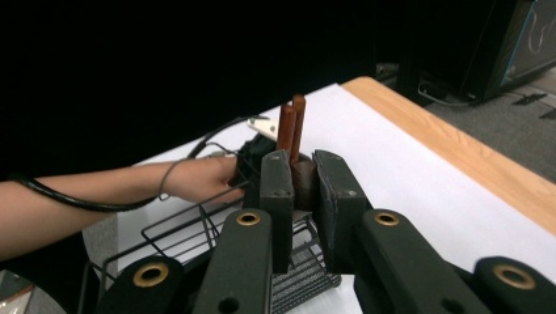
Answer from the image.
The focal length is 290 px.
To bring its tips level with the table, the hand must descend 26 cm.
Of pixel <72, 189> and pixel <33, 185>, pixel <72, 189> is lower.
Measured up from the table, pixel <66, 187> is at 14 cm.
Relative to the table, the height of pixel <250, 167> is 9 cm.
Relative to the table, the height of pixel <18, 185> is 15 cm.
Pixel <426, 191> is 0 cm above the table.
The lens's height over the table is 34 cm.
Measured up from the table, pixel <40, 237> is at 11 cm.
